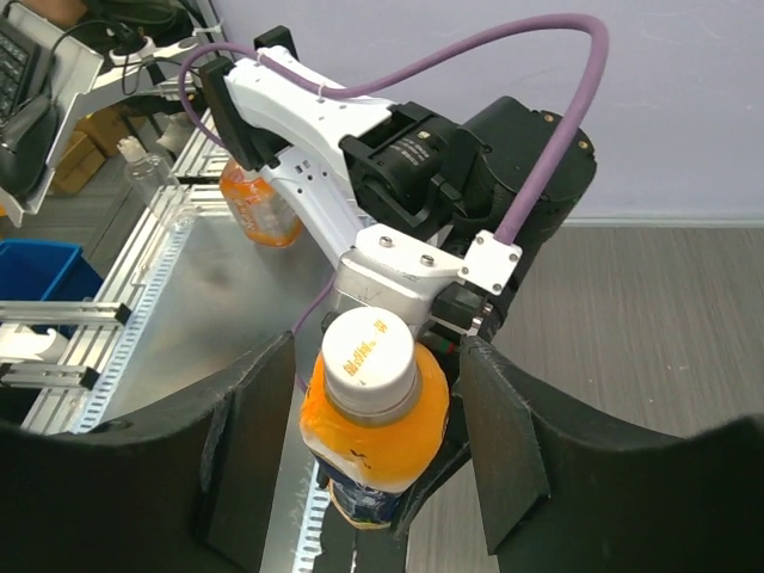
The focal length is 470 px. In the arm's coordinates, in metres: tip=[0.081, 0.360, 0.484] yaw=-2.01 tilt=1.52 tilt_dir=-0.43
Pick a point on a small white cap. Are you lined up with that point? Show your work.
Small white cap: at (367, 346)
Where the gripper would land if lowered vertically: (375, 342)
Gap right in the picture ≈ -0.001 m
Gap up in the picture ≈ -0.004 m
Picture right, in the arm's axes = (cos(yaw), sin(yaw)) = (cos(-2.01), sin(-2.01)) = (-0.425, -0.905)
Picture up, in the arm's axes = (-sin(yaw), cos(yaw)) = (0.905, -0.425)
Move = gap right × picture right + gap up × picture up = -0.001 × (-0.425, -0.905) + (-0.004) × (0.905, -0.425) = (-0.003, 0.003) m
Target = tip + move = (0.081, 0.360) + (-0.003, 0.003) = (0.078, 0.363) m
Distance to move = √((-0.003)² + 0.003²) = 0.004 m
Lined up (within 0.02 m)? 0.004 < 0.02, so yes
